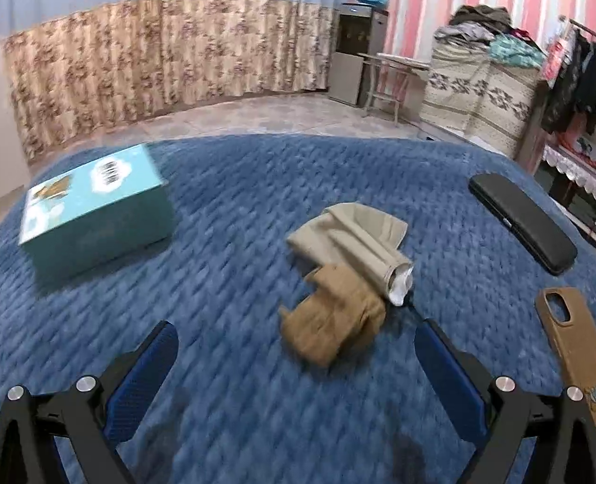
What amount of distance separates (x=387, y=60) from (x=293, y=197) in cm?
243.9

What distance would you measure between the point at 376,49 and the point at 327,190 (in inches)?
105.81

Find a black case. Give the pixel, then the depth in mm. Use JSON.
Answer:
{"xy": [521, 225], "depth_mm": 237}

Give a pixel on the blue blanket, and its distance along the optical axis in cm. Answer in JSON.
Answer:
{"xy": [248, 437], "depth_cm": 10.8}

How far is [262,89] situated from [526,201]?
259.2 cm

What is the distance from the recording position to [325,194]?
0.820ft

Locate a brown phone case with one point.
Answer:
(578, 352)

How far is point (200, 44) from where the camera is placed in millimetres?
1789

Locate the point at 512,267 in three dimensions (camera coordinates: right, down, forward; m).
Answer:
(0.191, 0.022, 0.208)

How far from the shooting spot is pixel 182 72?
1.845m

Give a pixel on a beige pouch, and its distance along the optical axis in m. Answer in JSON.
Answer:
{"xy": [356, 235], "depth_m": 0.179}

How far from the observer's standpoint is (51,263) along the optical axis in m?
0.141

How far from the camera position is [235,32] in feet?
6.178

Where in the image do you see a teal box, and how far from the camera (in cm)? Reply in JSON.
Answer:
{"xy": [97, 211], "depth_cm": 14.8}

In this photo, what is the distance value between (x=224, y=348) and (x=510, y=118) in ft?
6.829

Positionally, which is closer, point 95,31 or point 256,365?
point 256,365

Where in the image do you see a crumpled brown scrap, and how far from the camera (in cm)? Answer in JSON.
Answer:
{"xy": [333, 319], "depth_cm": 12.8}

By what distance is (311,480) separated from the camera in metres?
0.094

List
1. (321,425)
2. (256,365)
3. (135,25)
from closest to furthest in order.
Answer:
(321,425) < (256,365) < (135,25)

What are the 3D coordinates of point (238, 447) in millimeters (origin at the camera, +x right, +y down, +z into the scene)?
(-26, 91, 104)

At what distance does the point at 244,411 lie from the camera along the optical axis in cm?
11.8

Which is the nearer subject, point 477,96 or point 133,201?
point 133,201

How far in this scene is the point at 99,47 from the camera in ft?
4.142
